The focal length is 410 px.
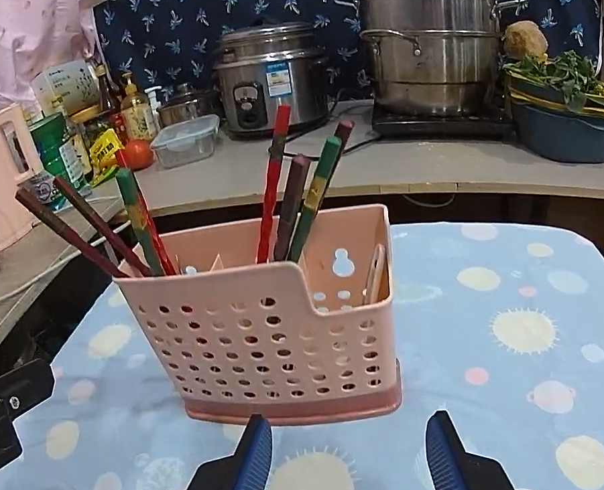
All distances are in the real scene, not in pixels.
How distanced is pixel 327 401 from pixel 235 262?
4.90 inches

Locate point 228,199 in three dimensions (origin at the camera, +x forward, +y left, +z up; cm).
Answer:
(65.5, 11.7, 7.4)

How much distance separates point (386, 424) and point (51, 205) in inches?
33.06

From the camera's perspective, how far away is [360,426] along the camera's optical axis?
287mm

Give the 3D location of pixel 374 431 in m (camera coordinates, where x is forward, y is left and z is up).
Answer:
(0.280, -0.052, -0.137)

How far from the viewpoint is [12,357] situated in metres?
0.547

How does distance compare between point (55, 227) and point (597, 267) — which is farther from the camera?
point (597, 267)

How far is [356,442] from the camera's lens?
10.82 inches

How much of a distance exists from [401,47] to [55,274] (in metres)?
0.679

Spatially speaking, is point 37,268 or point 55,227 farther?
point 37,268

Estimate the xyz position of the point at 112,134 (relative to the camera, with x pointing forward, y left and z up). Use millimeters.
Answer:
(975, 490, 301)

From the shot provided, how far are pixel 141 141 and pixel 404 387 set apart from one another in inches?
33.30

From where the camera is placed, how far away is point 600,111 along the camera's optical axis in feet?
1.752

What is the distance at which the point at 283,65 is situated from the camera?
83.1 centimetres

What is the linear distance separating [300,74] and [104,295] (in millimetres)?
600

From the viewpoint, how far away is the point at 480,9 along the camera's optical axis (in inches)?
24.88

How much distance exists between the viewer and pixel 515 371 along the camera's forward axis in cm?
29.9

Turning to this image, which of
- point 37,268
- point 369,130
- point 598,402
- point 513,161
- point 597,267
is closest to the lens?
point 598,402

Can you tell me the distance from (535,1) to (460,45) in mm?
437

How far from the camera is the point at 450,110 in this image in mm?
742

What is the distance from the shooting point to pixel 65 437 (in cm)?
32.7

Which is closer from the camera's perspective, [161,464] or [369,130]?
[161,464]

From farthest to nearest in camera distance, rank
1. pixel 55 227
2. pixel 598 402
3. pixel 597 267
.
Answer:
pixel 597 267
pixel 598 402
pixel 55 227
